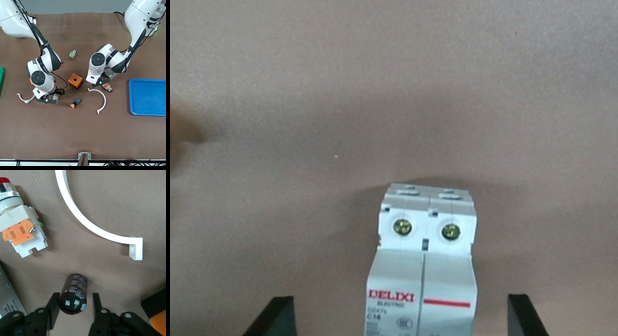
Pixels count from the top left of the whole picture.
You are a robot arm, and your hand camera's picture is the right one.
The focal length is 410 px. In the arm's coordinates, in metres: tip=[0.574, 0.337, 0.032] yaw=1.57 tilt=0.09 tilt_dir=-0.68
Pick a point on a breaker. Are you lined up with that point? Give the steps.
Breaker: pixel (422, 304)
Going straight down, the gripper lands at: (400, 306)
Offset right in the image ~ 0.011 m
Offset up in the image ~ 0.018 m
Image right, in the arm's axes = (cos(yaw), sin(yaw)) = (cos(1.57), sin(1.57)) = (0.001, 1.000)
Image up, in the arm's axes = (-sin(yaw), cos(yaw)) = (-1.000, 0.001)
Move = offset right * image right + offset up * image up = 0.011 * (0.001, 1.000) + 0.018 * (-1.000, 0.001) = (-0.018, 0.011) m
Goal = tip + move = (0.574, 0.337) + (-0.018, 0.011) = (0.556, 0.348) m
Distance to move = sqrt((-0.018)**2 + 0.011**2) = 0.021 m
Lined up (within 0.02 m)? 0.021 >= 0.02, so no
